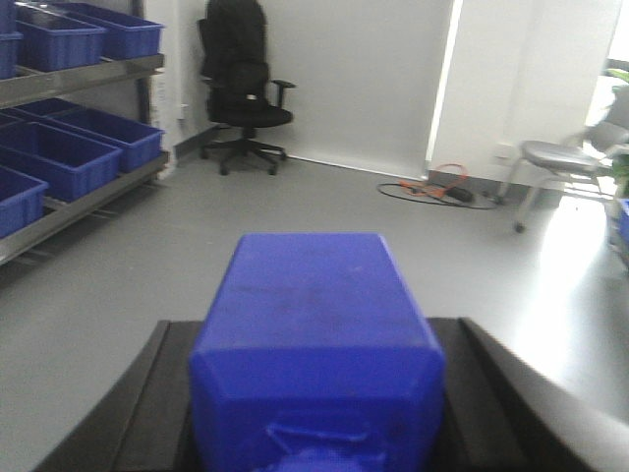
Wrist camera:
Question: Of the surface at (247,133) and the surface at (600,336), which one is farther from the camera? Answer in a sentence.
Answer: The more distant is the surface at (247,133).

Question: Estimate depth: the surface at (417,446). Tell me briefly.
Answer: About 0.07 metres.

Question: What's the camera depth reading for the surface at (462,102)? Tell me briefly.
Answer: Estimated at 3.19 metres.

Question: what depth is the surface at (434,235) at
Answer in a sentence.
Answer: The surface at (434,235) sits about 2.65 metres away.

Question: Which is nearer in depth, the surface at (172,311) or the surface at (433,286)? Answer in a sentence.
Answer: The surface at (172,311) is closer to the camera.

